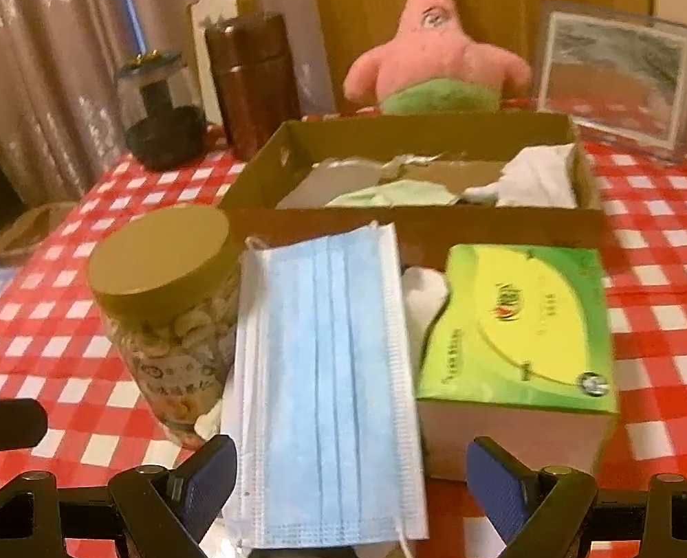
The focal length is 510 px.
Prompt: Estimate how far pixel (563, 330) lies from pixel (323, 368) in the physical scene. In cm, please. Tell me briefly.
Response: Between pixel (323, 368) and pixel (563, 330), the distance is 11.5 cm.

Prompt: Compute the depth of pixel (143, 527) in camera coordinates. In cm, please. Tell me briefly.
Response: The distance from the camera to pixel (143, 527) is 6.8 cm.

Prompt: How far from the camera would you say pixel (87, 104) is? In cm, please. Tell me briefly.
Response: Pixel (87, 104) is at a depth of 155.0 cm.

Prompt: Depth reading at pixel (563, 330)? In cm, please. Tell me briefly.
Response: The z-distance from the camera to pixel (563, 330) is 22.6 cm.

